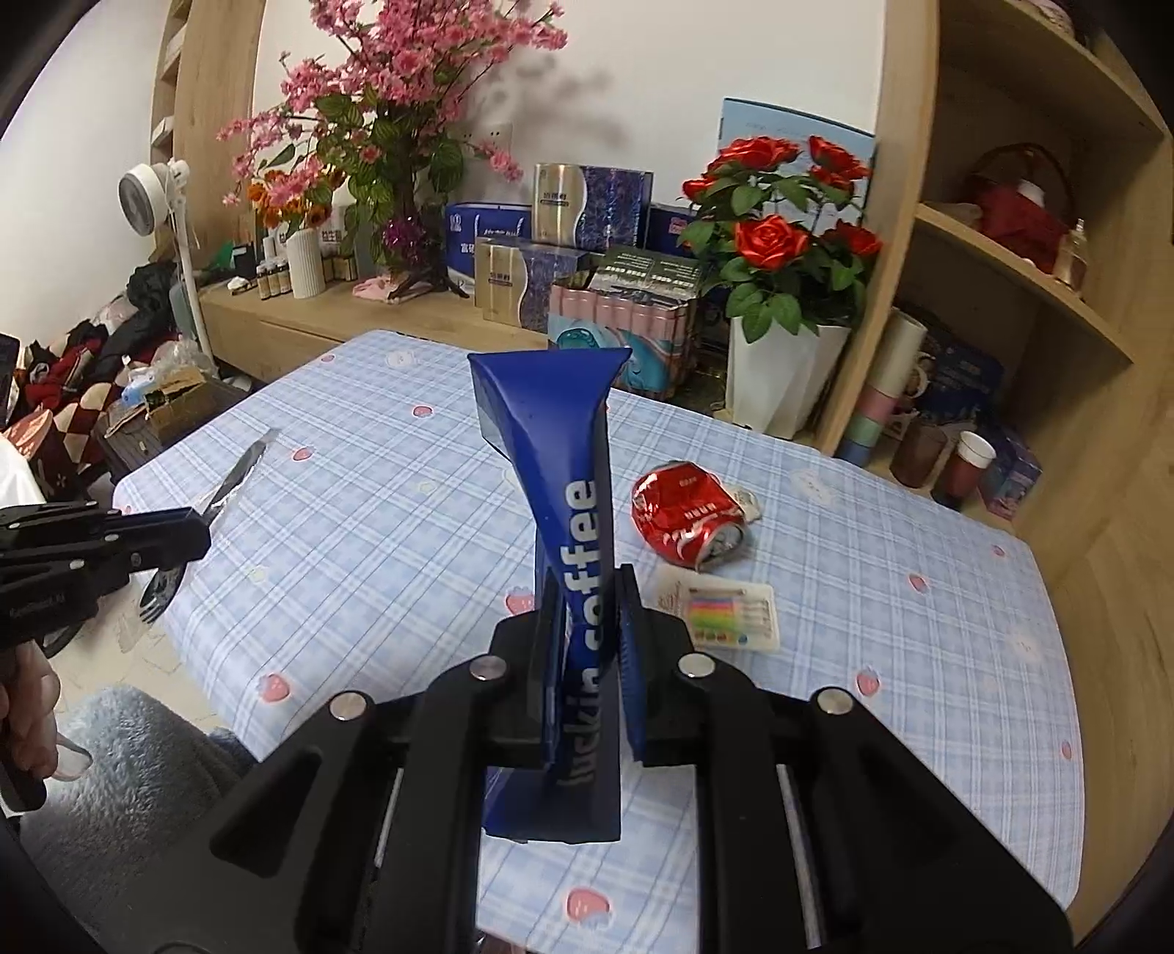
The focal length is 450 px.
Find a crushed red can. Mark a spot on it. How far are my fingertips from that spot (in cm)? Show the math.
Where the fingertips would meet: at (591, 595), depth ≈ 12.9 cm
Crushed red can: at (682, 511), depth ≈ 37.8 cm
Ahead = object depth − fingertip depth = 37.8 − 12.9 = 24.9 cm
Right of the fingertips ≈ 7.9 cm
Down from the fingertips ≈ -0.2 cm
Straight-line distance = √(ahead² + right² + down²) = √(24.9² + 7.9² + (-0.2)²) = 26.1 cm
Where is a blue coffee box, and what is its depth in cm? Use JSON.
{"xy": [470, 220], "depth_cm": 88.2}
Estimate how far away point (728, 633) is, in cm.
33.1
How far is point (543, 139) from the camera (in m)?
0.801
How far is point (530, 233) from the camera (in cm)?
83.6
